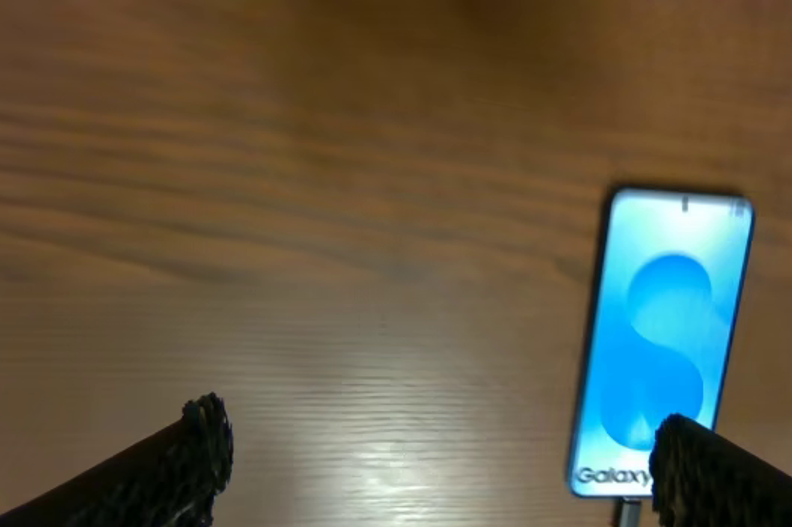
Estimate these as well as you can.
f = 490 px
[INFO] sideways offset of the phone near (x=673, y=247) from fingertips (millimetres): 110 right
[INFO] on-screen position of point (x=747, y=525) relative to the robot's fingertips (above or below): below
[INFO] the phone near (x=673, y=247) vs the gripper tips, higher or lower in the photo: higher
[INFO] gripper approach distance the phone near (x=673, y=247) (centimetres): 14
